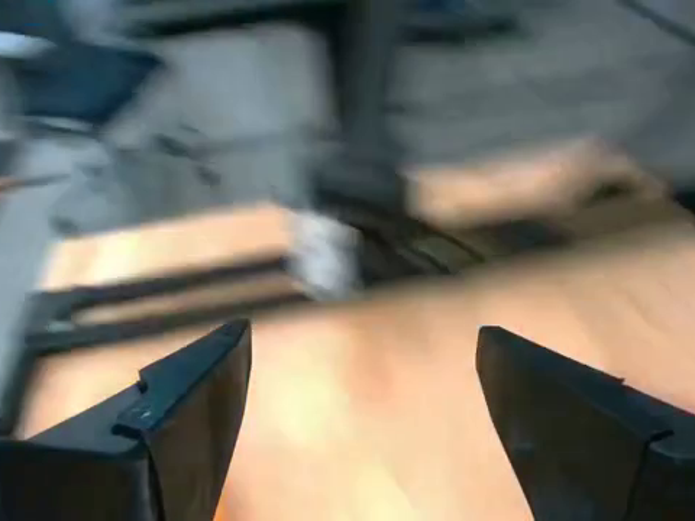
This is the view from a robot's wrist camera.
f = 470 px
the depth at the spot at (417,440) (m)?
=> About 0.375 m from the camera.
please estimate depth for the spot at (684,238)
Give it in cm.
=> Close to 48.8 cm.
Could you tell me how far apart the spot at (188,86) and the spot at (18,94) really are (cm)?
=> It's about 112.3 cm.
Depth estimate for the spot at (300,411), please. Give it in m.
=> It's about 0.401 m away.
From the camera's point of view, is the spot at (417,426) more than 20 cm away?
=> Yes
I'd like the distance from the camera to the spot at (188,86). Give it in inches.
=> 100.5 in or so.
